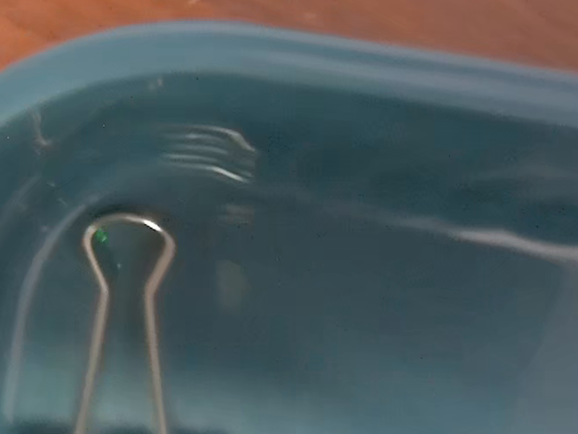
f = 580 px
Question: Between point <531, 276> and point <151, 419>, which is nearer the lens?
A: point <531, 276>
B: point <151, 419>
Answer: B

Question: Work out how far point <390, 280> is from the camera's viewpoint.
A: 14.6 cm
B: 34.9 cm
C: 54.1 cm
D: 22.6 cm
Answer: A

Question: Is it more than 8 cm from the camera to point <293, 319>?
A: No
B: Yes
Answer: B

